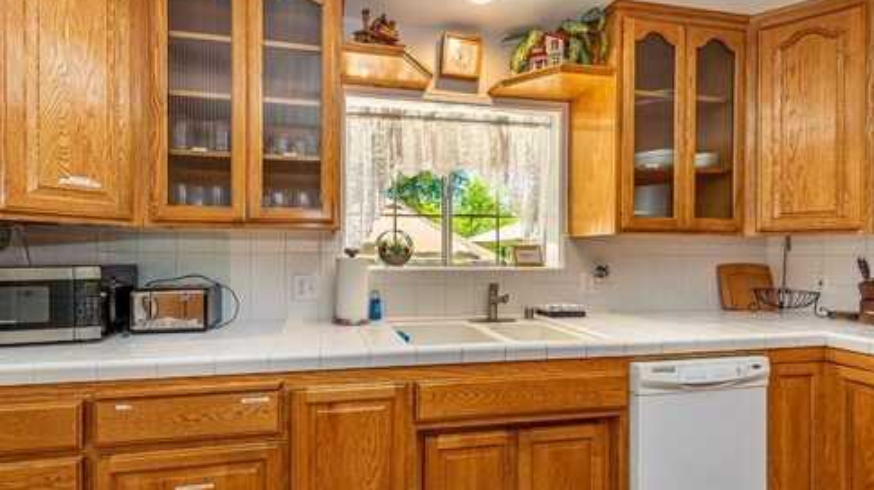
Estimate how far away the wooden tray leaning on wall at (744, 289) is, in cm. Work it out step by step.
Endpoints: (717, 286), (773, 286)
Physical size ≈ 30.5 cm
Size in the image = 773 − 717 = 56 px
Focal length ≈ 460 px
Depth = focal length × physical size ÷ size in the image = 460 × 30.5 ÷ 56 = 250.5 cm
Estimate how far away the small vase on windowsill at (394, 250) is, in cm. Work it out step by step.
Endpoints: (375, 247), (413, 247)
Physical size ≈ 18.1 cm
Size in the image = 413 − 375 = 38 px
Depth = focal length × physical size ÷ size in the image = 460 × 18.1 ÷ 38 = 219.1 cm
